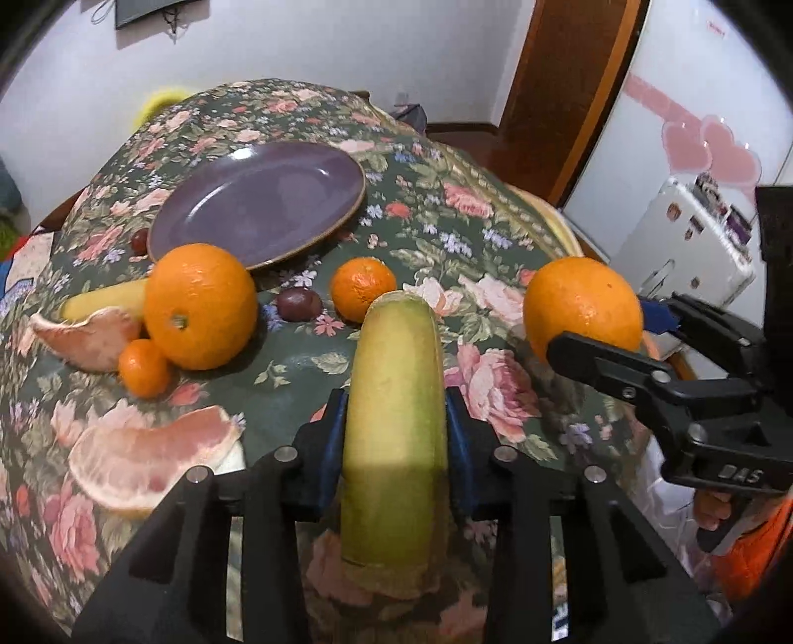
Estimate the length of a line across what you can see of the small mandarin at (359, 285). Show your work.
Actual size ≈ 3.7 cm
Edges: (335, 309), (383, 263)
Size in pixels = sqrt((383 - 335)^2 + (309 - 263)^2) = 66 px
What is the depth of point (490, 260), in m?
0.240
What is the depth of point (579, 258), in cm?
12.5
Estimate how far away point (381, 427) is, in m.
0.090
